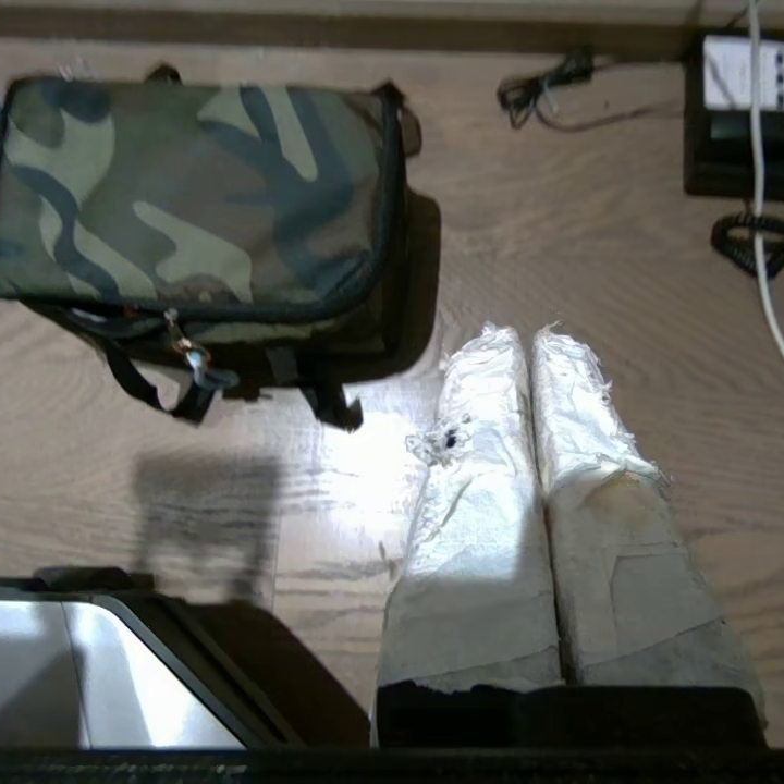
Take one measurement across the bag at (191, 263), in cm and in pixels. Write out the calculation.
True size ≈ 30.2 cm
Edge pixels: (179, 417), (206, 86)
Apparent size = √((206 − 179)² + (417 − 86)²) = 332 px
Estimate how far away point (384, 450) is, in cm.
69.0
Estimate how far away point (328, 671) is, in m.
0.653
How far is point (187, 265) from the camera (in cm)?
54.2
